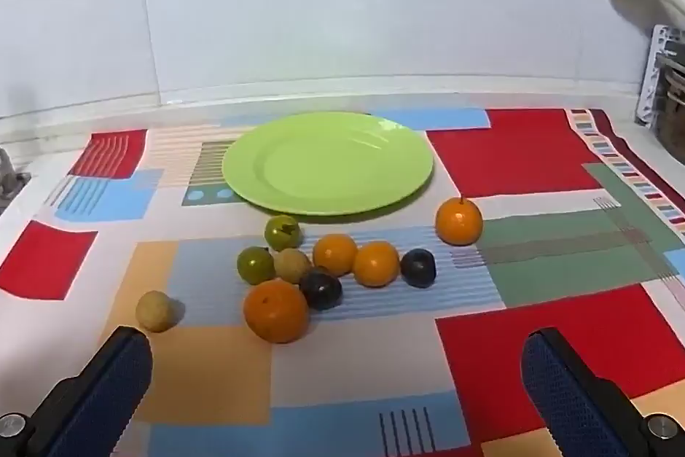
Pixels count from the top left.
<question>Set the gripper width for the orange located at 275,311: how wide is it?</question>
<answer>Approximately 4.1 cm.</answer>
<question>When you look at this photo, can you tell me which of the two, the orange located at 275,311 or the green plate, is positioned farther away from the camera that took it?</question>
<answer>The green plate is farther.</answer>
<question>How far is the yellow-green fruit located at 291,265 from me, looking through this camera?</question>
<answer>Its depth is about 32.4 cm.</answer>
